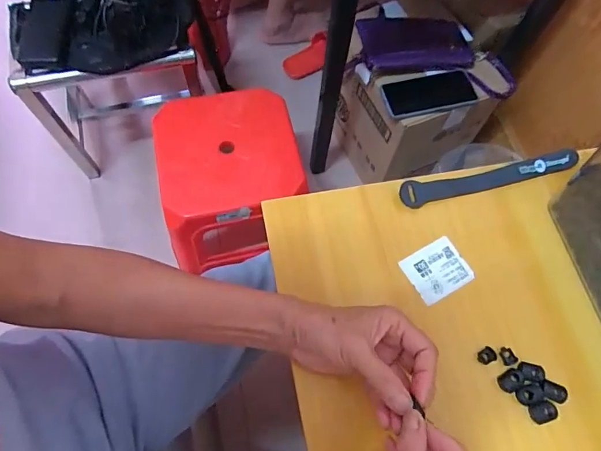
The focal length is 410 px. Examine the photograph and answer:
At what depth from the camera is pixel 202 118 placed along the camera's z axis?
73.8 centimetres

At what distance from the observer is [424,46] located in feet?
2.544

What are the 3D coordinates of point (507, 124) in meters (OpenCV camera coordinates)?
(0.463, -0.225, 0.912)

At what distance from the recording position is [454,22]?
31.35 inches

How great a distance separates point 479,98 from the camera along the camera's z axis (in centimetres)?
74.4

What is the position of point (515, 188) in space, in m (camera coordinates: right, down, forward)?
(0.230, -0.039, 0.437)

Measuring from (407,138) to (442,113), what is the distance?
0.251 feet

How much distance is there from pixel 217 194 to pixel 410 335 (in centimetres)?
45.6

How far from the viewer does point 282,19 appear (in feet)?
3.893

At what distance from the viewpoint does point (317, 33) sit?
3.789 ft

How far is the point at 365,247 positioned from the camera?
394mm

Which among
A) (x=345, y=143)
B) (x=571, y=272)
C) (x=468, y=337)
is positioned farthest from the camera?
(x=345, y=143)

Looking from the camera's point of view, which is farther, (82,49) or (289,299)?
(82,49)

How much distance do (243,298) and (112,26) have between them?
1.989ft

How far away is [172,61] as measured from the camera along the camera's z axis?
2.474 ft

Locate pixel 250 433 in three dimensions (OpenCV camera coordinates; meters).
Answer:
(-0.102, 0.423, 0.832)

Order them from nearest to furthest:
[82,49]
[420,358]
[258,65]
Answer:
1. [420,358]
2. [82,49]
3. [258,65]

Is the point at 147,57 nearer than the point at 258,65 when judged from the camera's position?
Yes

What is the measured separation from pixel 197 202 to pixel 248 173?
0.332ft

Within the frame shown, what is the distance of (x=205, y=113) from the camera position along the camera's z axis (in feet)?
2.430

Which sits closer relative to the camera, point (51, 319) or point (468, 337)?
point (51, 319)

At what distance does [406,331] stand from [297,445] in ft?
2.024

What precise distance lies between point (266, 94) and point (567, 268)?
56.9cm
